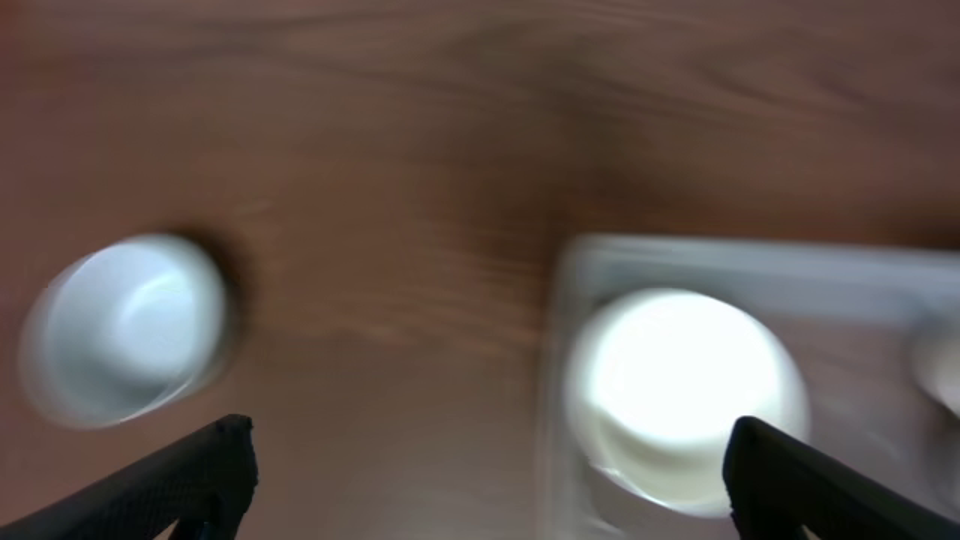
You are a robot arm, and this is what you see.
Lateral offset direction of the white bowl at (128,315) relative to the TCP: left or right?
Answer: left
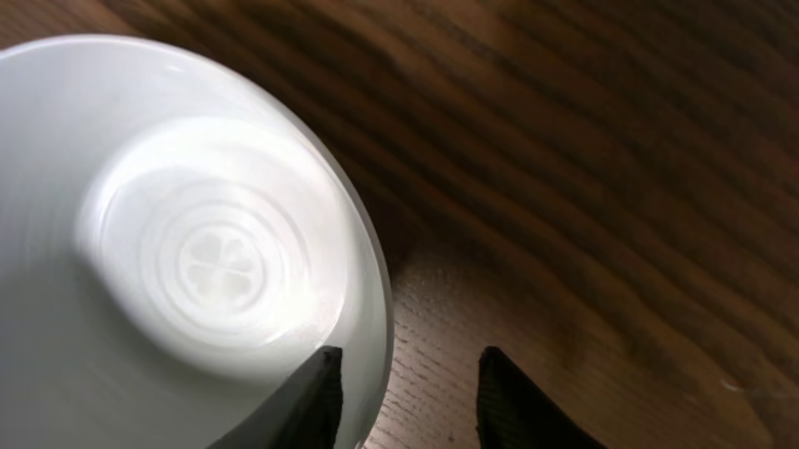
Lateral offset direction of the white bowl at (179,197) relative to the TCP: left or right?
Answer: left
